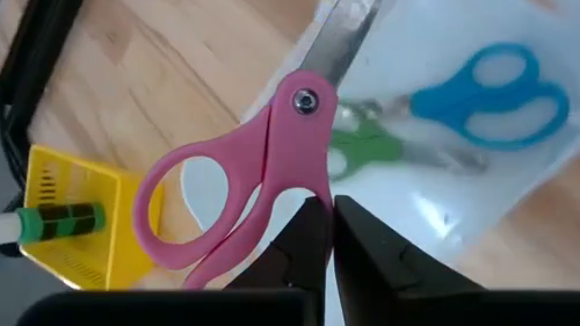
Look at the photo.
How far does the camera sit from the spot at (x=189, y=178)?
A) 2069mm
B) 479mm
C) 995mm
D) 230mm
D)
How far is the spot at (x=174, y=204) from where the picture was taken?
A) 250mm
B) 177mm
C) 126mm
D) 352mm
D)
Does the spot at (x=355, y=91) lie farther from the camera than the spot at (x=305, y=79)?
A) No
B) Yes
B)
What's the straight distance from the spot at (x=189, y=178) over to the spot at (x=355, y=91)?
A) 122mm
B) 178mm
A)
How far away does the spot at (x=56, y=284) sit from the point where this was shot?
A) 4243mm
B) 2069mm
B)
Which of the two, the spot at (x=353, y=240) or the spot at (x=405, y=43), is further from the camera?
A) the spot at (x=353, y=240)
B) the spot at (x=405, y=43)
B)
